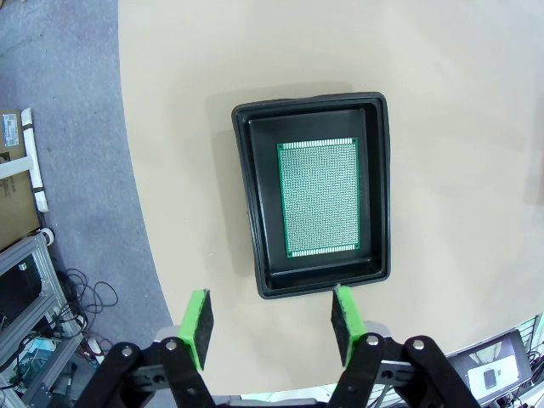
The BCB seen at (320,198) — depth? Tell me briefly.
The camera is separated from the BCB seen at (320,198) by 30 centimetres.

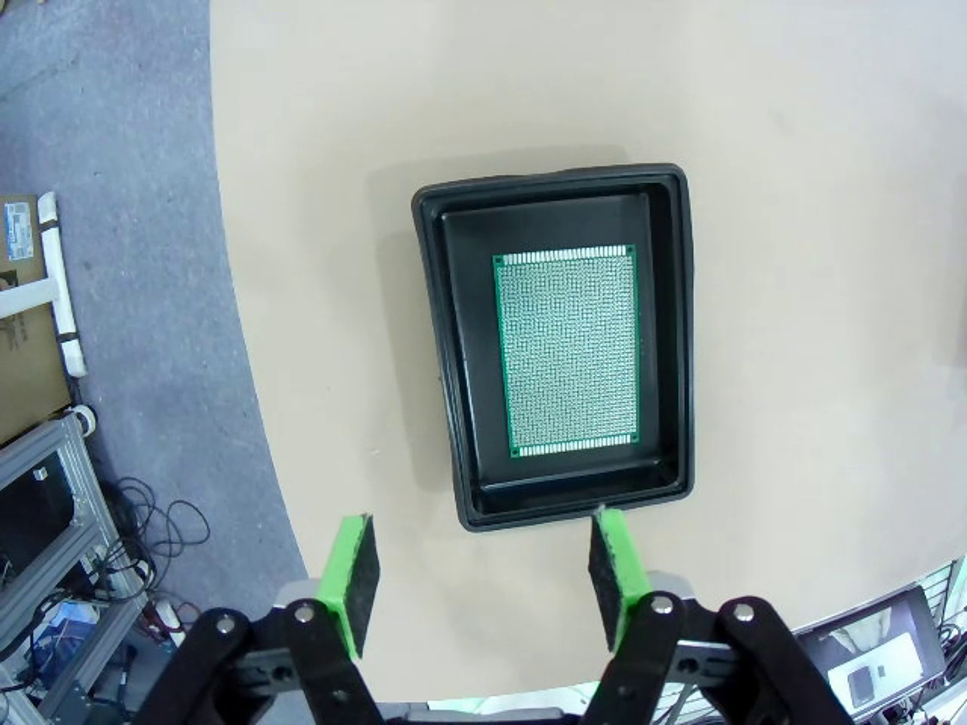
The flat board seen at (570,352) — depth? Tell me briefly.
The camera is separated from the flat board seen at (570,352) by 30 centimetres.

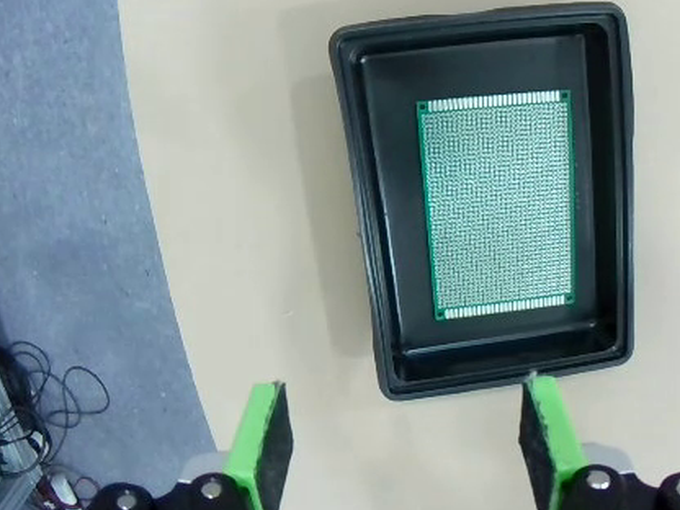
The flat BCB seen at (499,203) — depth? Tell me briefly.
The camera is separated from the flat BCB seen at (499,203) by 30 centimetres.

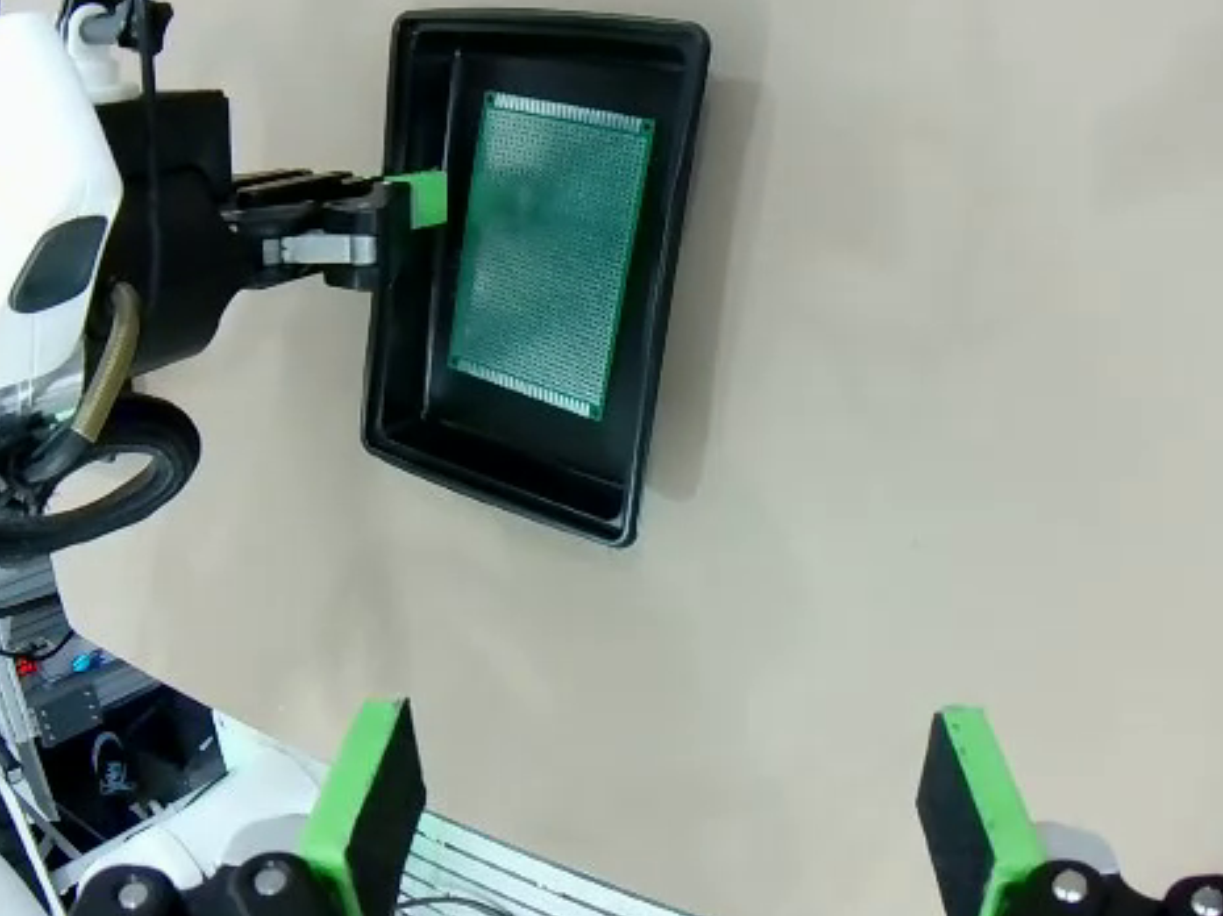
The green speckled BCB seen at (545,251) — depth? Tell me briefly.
The camera is separated from the green speckled BCB seen at (545,251) by 36 centimetres.

